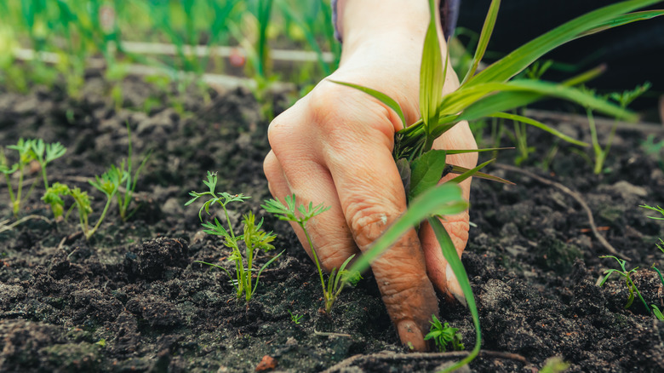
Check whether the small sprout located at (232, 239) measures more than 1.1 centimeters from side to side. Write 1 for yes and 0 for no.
1
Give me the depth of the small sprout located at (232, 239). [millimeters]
Approximately 213 millimeters.
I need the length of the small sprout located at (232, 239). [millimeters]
Approximately 46 millimeters.
